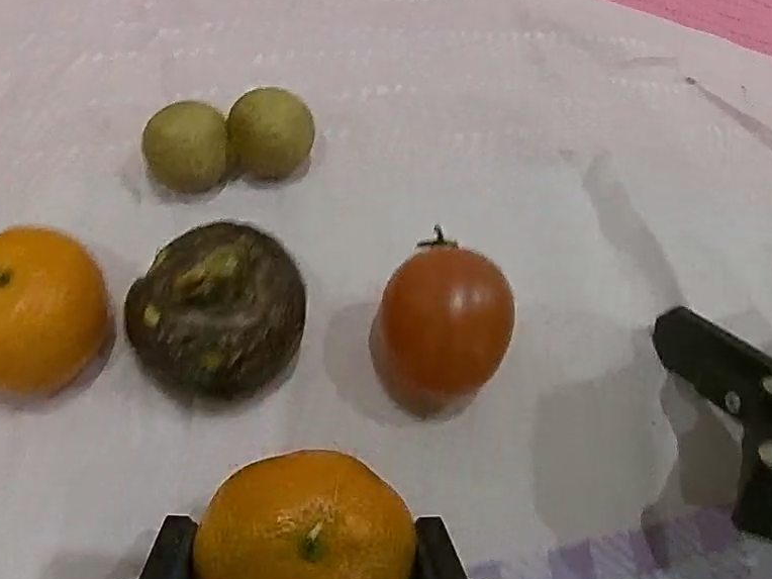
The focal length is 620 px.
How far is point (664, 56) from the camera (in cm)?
21.1
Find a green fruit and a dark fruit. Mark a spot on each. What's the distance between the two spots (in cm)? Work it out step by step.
Green fruit: pixel (187, 141), depth ≈ 14.9 cm
Dark fruit: pixel (215, 314), depth ≈ 12.7 cm
Difference across the image ≈ 4.8 cm
Depth difference = 14.9 − 12.7 = 2.2 cm
Straight-line distance = √(difference across the image² + depth difference²) = √(4.8² + 2.2²) = 5.3 cm
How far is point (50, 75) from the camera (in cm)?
17.9
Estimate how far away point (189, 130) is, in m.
0.149
